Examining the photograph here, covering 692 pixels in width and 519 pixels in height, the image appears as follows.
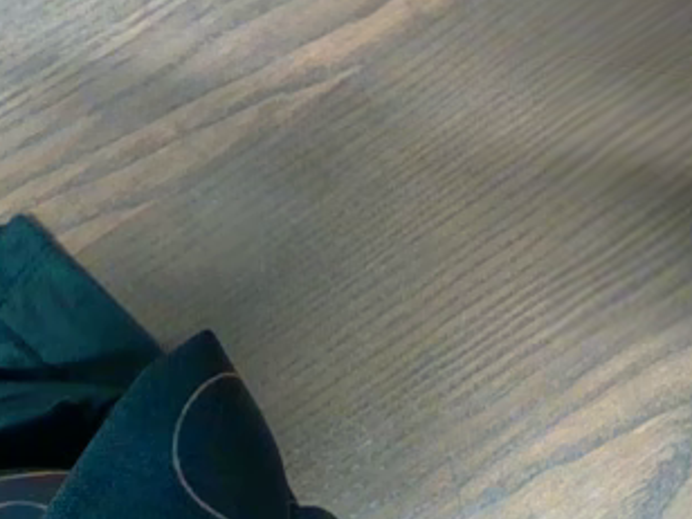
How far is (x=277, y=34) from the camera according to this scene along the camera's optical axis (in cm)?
32.2

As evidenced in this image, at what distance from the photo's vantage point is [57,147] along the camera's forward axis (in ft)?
1.00

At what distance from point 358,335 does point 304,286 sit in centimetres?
2.8

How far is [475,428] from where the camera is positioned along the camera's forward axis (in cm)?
25.4

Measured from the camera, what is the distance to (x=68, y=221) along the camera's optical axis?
291 millimetres

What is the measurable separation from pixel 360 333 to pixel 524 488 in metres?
0.08

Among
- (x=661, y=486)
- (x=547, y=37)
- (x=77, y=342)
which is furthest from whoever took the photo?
(x=547, y=37)

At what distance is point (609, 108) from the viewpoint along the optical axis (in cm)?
30.1

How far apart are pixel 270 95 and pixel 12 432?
0.17 meters

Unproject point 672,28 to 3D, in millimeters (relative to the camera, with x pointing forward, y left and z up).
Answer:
(315, -129, 92)

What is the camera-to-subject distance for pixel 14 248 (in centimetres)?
28.4

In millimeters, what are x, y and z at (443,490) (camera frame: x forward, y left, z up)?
(246, -32, -78)

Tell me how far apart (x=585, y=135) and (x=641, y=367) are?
92 mm

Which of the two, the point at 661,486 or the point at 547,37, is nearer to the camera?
the point at 661,486

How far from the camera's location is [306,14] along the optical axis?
32.6cm

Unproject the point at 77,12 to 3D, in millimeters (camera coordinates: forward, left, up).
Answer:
(333, 124, 114)

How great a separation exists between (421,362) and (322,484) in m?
0.06

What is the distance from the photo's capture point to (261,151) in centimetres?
30.0

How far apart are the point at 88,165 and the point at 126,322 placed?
75mm

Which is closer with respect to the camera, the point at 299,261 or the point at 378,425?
the point at 378,425

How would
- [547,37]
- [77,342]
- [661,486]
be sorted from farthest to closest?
[547,37]
[77,342]
[661,486]

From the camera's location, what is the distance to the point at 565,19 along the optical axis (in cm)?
31.9

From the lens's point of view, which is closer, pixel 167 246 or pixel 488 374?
pixel 488 374
